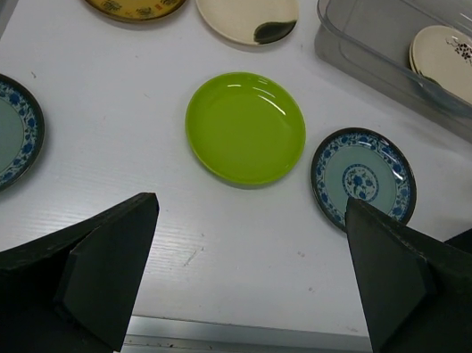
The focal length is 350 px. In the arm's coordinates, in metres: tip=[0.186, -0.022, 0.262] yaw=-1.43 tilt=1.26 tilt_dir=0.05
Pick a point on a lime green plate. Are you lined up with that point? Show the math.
Lime green plate: at (244, 121)
Going straight down, the gripper lands at: (194, 260)
Error right in the picture ~ 0.048 m
Error up in the picture ~ 0.171 m
Picture right, in the arm's axes = (cos(yaw), sin(yaw)) = (cos(-1.43), sin(-1.43)) = (0.140, -0.990)
Picture up, in the arm's axes = (-sin(yaw), cos(yaw)) = (0.990, 0.140)
Move = error right * picture right + error up * picture up = 0.048 * (0.140, -0.990) + 0.171 * (0.990, 0.140) = (0.176, -0.024) m
Goal = tip + move = (0.186, -0.022) + (0.176, -0.024) = (0.362, -0.046) m
Length of the move = sqrt(0.176**2 + (-0.024)**2) = 0.178 m
Lined up (within 0.02 m)? 0.178 >= 0.02, so no
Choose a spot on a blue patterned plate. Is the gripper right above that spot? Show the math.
Blue patterned plate: at (357, 165)
Going straight down, the gripper lands at: (194, 260)
Error right in the picture ~ 0.204 m
Error up in the picture ~ 0.129 m
Picture right, in the arm's axes = (cos(yaw), sin(yaw)) = (cos(-1.43), sin(-1.43)) = (0.140, -0.990)
Picture up, in the arm's axes = (-sin(yaw), cos(yaw)) = (0.990, 0.140)
Move = error right * picture right + error up * picture up = 0.204 * (0.140, -0.990) + 0.129 * (0.990, 0.140) = (0.156, -0.184) m
Goal = tip + move = (0.186, -0.022) + (0.156, -0.184) = (0.342, -0.206) m
Length of the move = sqrt(0.156**2 + (-0.184)**2) = 0.241 m
Lined up (within 0.02 m)? 0.241 >= 0.02, so no
